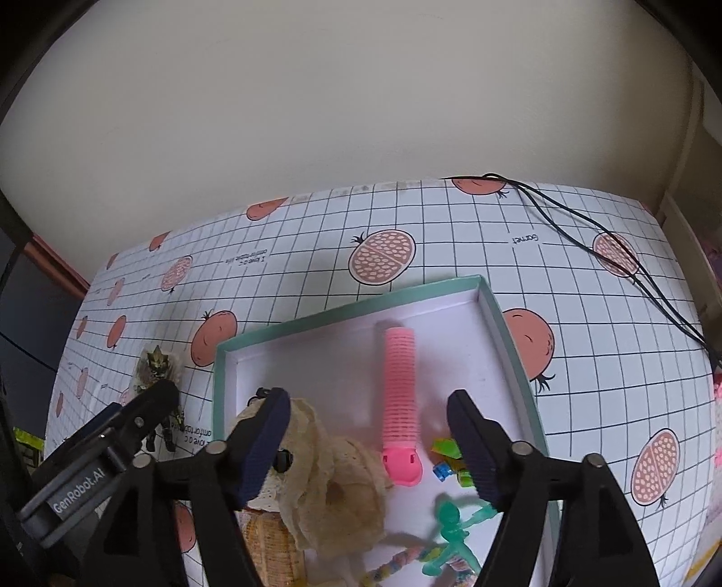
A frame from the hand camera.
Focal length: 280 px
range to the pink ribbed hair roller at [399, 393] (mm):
171
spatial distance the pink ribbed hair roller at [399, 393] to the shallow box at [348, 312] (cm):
8
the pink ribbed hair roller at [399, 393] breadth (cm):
2
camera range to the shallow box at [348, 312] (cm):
21
